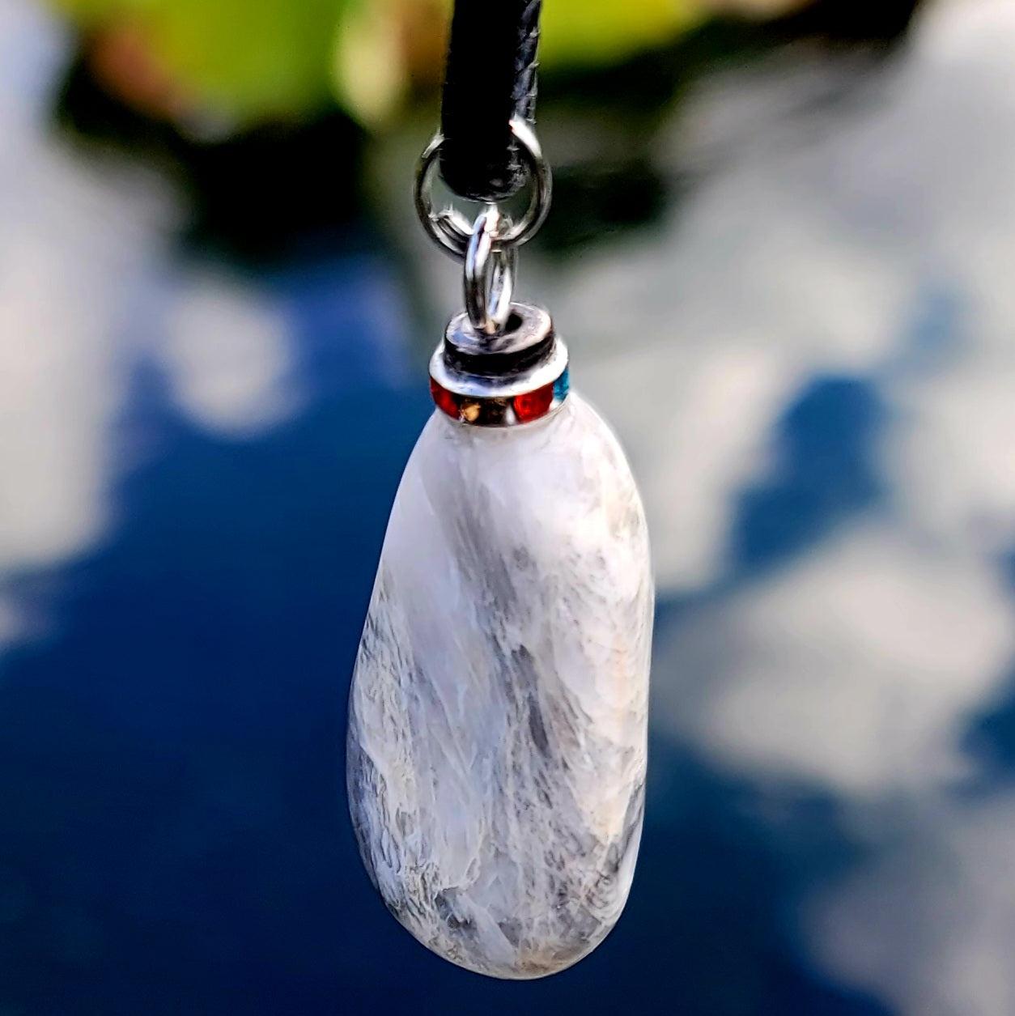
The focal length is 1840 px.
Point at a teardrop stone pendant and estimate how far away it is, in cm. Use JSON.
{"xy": [505, 670], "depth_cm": 8.8}
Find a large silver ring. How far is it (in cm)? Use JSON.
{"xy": [457, 223], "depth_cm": 8.4}
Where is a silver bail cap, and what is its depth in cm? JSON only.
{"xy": [501, 370], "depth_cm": 8.1}
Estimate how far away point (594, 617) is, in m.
0.087
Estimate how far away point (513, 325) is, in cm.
8.3
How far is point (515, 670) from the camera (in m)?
0.088
